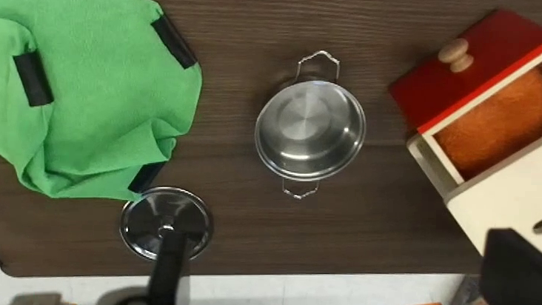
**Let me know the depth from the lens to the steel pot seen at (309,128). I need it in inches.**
about 19.6 in

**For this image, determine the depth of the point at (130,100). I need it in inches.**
about 18.7 in

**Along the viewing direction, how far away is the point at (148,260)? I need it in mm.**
about 574 mm

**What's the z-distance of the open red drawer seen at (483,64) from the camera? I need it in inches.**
about 16.7 in

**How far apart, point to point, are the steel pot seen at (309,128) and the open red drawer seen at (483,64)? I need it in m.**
about 0.152 m

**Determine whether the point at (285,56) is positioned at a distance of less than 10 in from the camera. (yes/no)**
no

